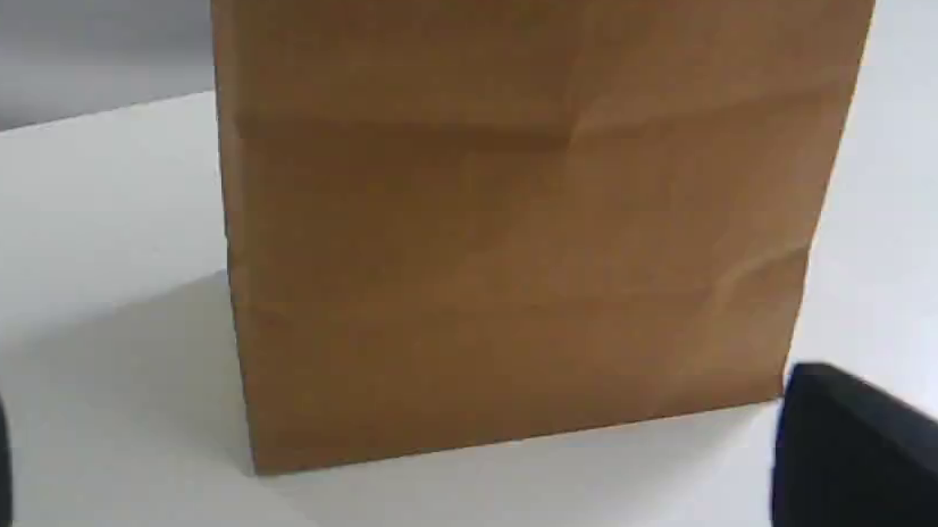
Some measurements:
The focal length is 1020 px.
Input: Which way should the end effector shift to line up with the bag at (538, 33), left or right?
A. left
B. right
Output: B
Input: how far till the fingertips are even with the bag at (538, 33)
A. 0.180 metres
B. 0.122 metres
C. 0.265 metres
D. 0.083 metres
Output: A
